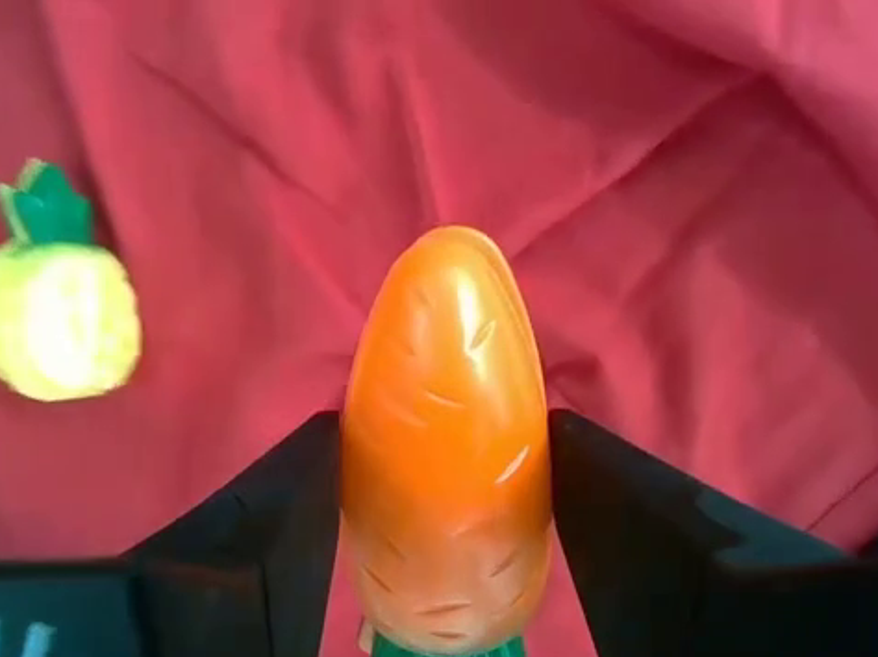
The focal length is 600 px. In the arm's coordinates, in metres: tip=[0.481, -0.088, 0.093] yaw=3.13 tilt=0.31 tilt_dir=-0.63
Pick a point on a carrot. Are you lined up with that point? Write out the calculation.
Carrot: pixel (443, 435)
Spot straight below the gripper: (452, 435)
Offset right in the picture ≈ 0.002 m
Offset up in the picture ≈ 0.007 m
Picture right, in the arm's axes = (cos(yaw), sin(yaw)) = (cos(3.13), sin(3.13)) = (-1.000, 0.012)
Picture up, in the arm's axes = (-sin(yaw), cos(yaw)) = (-0.012, -1.000)
Move = offset right × picture right + offset up × picture up = 0.002 × (-1.000, 0.012) + 0.007 × (-0.012, -1.000) = (-0.002, -0.007) m
Goal = tip + move = (0.481, -0.088) + (-0.002, -0.007) = (0.479, -0.095) m
Length of the move = √((-0.002)² + (-0.007)²) = 0.007 m
Lined up (within 0.02 m)? 0.007 < 0.02, so yes
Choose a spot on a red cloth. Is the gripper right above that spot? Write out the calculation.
Red cloth: pixel (756, 202)
Spot straight below the gripper: (452, 435)
Offset right in the picture ≈ 0.071 m
Offset up in the picture ≈ 0.044 m
Picture right, in the arm's axes = (cos(yaw), sin(yaw)) = (cos(3.13), sin(3.13)) = (-1.000, 0.012)
Picture up, in the arm's axes = (-sin(yaw), cos(yaw)) = (-0.012, -1.000)
Move = offset right × picture right + offset up × picture up = 0.071 × (-1.000, 0.012) + 0.044 × (-0.012, -1.000) = (-0.072, -0.043) m
Goal = tip + move = (0.481, -0.088) + (-0.072, -0.043) = (0.409, -0.131) m
Length of the move = √((-0.072)² + (-0.043)²) = 0.084 m
Lined up (within 0.02 m)? 0.084 ≥ 0.02, so no
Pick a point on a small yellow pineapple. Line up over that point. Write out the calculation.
Small yellow pineapple: pixel (56, 317)
Spot straight below the gripper: (452, 435)
Offset right in the picture ≈ -0.130 m
Offset up in the picture ≈ 0.009 m
Picture right, in the arm's axes = (cos(yaw), sin(yaw)) = (cos(3.13), sin(3.13)) = (-1.000, 0.012)
Picture up, in the arm's axes = (-sin(yaw), cos(yaw)) = (-0.012, -1.000)
Move = offset right × picture right + offset up × picture up = -0.130 × (-1.000, 0.012) + 0.009 × (-0.012, -1.000) = (0.130, -0.011) m
Goal = tip + move = (0.481, -0.088) + (0.130, -0.011) = (0.611, -0.099) m
Length of the move = √(0.130² + (-0.011)²) = 0.130 m
Already lined up (within 0.02 m)? 0.130 ≥ 0.02, so no
